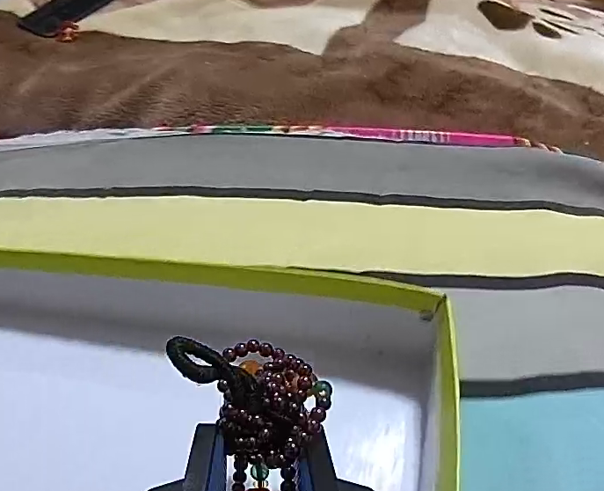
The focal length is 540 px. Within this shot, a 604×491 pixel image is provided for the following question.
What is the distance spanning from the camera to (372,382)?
174mm

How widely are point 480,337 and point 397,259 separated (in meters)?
0.050

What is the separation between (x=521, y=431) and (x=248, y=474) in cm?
9.4

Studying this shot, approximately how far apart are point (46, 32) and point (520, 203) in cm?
68.7

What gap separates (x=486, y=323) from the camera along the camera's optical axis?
193 millimetres

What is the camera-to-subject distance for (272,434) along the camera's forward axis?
11.3cm

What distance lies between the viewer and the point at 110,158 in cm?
28.7

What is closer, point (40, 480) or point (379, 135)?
point (40, 480)

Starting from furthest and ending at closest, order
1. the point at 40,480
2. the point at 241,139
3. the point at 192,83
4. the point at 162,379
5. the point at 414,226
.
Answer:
the point at 192,83 → the point at 241,139 → the point at 414,226 → the point at 162,379 → the point at 40,480

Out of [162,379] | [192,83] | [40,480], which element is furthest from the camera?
[192,83]

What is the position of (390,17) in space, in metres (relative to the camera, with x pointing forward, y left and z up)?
(0.643, -0.116, 0.292)

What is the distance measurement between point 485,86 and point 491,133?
0.232 feet

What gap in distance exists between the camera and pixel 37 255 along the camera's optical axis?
7.42 inches

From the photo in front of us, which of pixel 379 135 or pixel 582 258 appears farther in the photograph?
pixel 379 135

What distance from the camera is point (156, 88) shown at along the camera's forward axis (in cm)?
48.6

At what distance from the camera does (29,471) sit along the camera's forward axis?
149 mm

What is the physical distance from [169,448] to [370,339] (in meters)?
0.075

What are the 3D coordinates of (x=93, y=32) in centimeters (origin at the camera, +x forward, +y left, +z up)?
(66.5, 27.7, 29.9)

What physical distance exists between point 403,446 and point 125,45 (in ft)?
2.023

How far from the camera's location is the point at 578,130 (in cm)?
43.2

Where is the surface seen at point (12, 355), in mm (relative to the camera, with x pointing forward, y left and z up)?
(187, 113, -41)

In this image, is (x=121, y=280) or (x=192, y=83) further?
(x=192, y=83)

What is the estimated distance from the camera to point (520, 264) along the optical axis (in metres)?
0.215
